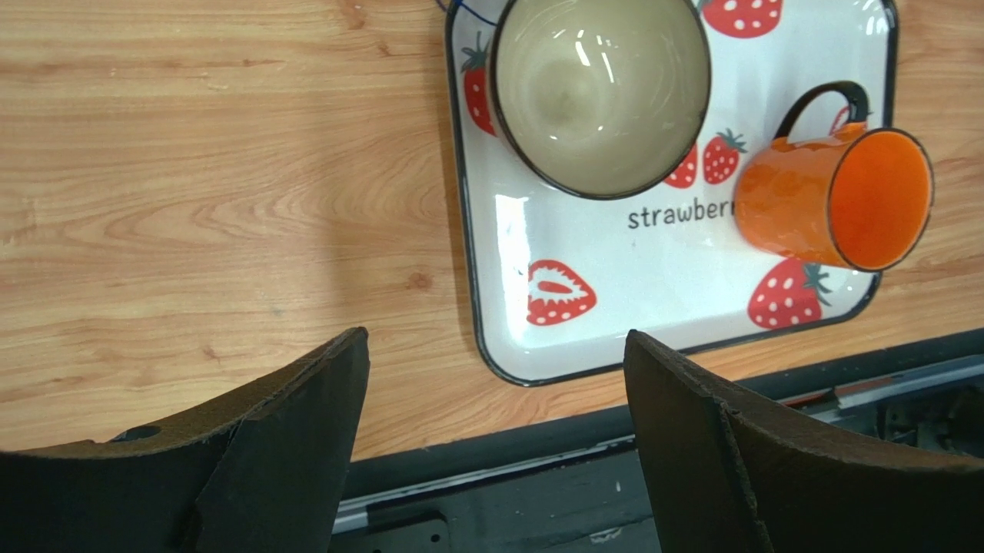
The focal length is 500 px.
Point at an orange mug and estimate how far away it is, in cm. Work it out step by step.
Location: (794, 217)
Edges: (774, 140), (914, 246)
Span in the image = √((914 − 774)² + (246 − 140)²) = 176 px
Actual span ≈ 11.3 cm
Depth = focal length × actual span ÷ span in the image = 500 × 11.3 ÷ 176 = 32.1 cm
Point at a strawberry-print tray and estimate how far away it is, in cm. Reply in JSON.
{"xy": [589, 269], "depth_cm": 35.4}
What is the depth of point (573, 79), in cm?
31.7
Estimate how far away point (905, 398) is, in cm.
46.5
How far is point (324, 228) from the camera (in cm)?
30.2
